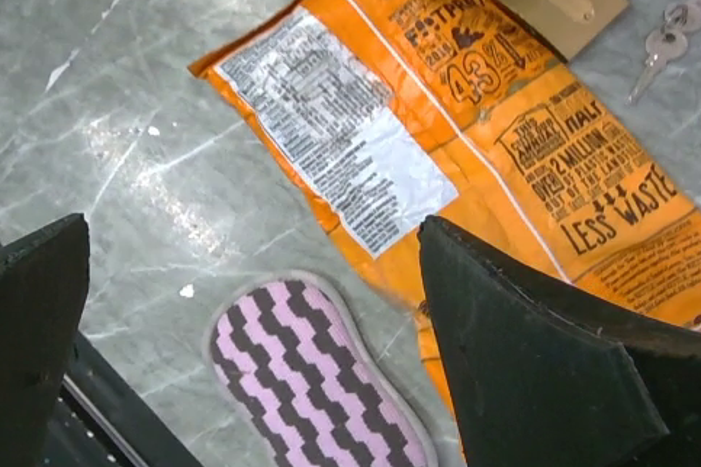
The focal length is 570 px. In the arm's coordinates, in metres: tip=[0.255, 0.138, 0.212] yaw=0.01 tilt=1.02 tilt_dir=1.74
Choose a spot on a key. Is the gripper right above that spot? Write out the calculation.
Key: pixel (665, 45)
Where the gripper would land: (344, 231)
Offset right in the picture ~ 0.175 m
Offset up in the picture ~ 0.102 m
Picture right, in the arm's axes = (cos(yaw), sin(yaw)) = (cos(0.01), sin(0.01)) = (1.000, 0.010)
Picture up, in the arm's axes = (-sin(yaw), cos(yaw)) = (-0.010, 1.000)
Move = offset right * picture right + offset up * picture up = 0.175 * (1.000, 0.010) + 0.102 * (-0.010, 1.000) = (0.174, 0.104) m
Goal = tip + move = (0.255, 0.138) + (0.174, 0.104) = (0.429, 0.242) m
Distance to move = sqrt(0.174**2 + 0.104**2) = 0.203 m
Lined up (within 0.02 m)? 0.203 >= 0.02, so no
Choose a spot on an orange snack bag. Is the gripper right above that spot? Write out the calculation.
Orange snack bag: pixel (404, 99)
Where the gripper would land: (344, 231)
Offset right in the picture ~ 0.034 m
Offset up in the picture ~ 0.072 m
Picture right, in the arm's axes = (cos(yaw), sin(yaw)) = (cos(0.01), sin(0.01)) = (1.000, 0.010)
Picture up, in the arm's axes = (-sin(yaw), cos(yaw)) = (-0.010, 1.000)
Move = offset right * picture right + offset up * picture up = 0.034 * (1.000, 0.010) + 0.072 * (-0.010, 1.000) = (0.033, 0.072) m
Goal = tip + move = (0.255, 0.138) + (0.033, 0.072) = (0.288, 0.210) m
Distance to move = sqrt(0.033**2 + 0.072**2) = 0.079 m
Lined up (within 0.02 m)? 0.079 >= 0.02, so no
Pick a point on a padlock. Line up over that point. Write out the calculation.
Padlock: pixel (565, 0)
Where the gripper would land: (344, 231)
Offset right in the picture ~ 0.121 m
Offset up in the picture ~ 0.127 m
Picture right, in the arm's axes = (cos(yaw), sin(yaw)) = (cos(0.01), sin(0.01)) = (1.000, 0.010)
Picture up, in the arm's axes = (-sin(yaw), cos(yaw)) = (-0.010, 1.000)
Move = offset right * picture right + offset up * picture up = 0.121 * (1.000, 0.010) + 0.127 * (-0.010, 1.000) = (0.120, 0.128) m
Goal = tip + move = (0.255, 0.138) + (0.120, 0.128) = (0.375, 0.266) m
Distance to move = sqrt(0.120**2 + 0.128**2) = 0.175 m
Lined up before the move (within 0.02 m)? 0.175 >= 0.02, so no
